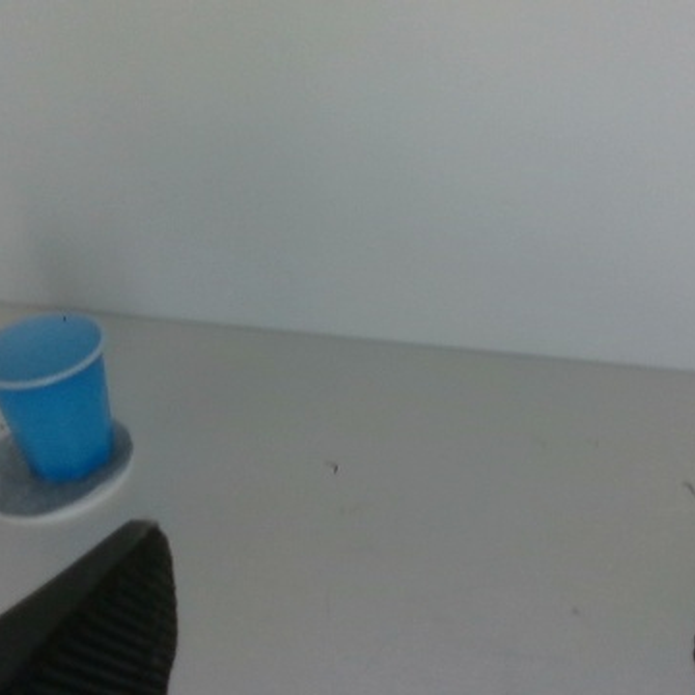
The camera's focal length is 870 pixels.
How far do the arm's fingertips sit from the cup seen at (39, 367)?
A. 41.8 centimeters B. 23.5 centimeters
A. 41.8 centimeters
